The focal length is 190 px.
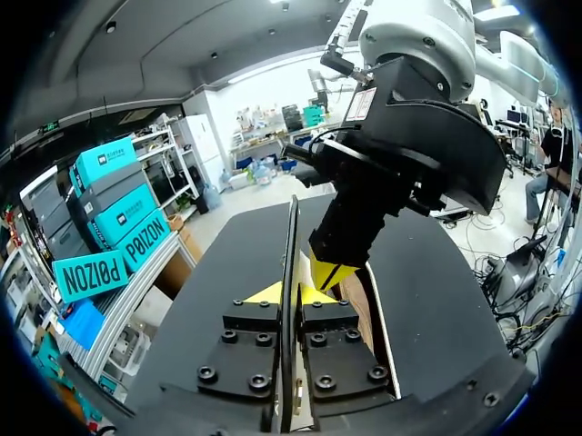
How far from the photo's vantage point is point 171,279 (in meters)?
1.005

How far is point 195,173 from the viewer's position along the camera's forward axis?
11.875 ft

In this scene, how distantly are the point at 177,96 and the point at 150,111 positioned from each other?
77.2cm

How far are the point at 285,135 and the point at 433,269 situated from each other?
449.8cm

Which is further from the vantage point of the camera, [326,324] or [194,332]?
[194,332]

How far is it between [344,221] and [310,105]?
468.9 cm

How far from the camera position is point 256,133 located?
4649 mm

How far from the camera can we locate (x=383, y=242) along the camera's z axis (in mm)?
413

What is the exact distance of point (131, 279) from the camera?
1.923 ft

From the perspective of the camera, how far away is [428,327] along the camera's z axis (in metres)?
0.206

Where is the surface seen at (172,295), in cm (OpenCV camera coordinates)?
(-81.4, 54.6, 106.3)

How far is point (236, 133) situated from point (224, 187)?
5.198 ft

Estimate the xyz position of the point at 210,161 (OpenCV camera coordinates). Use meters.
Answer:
(-1.795, -1.240, 3.937)

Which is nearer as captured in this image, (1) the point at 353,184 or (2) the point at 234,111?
(1) the point at 353,184

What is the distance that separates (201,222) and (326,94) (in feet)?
9.725

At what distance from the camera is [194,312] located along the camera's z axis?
37.7 cm

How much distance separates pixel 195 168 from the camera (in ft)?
11.847

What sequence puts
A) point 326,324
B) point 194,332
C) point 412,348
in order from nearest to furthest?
point 326,324, point 412,348, point 194,332

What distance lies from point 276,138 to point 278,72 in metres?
1.828

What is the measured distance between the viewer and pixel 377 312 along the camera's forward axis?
0.260 meters

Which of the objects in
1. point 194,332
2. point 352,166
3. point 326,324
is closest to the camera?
point 326,324

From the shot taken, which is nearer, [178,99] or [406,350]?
[406,350]

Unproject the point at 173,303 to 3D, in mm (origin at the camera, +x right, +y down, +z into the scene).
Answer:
(-321, 239, 416)
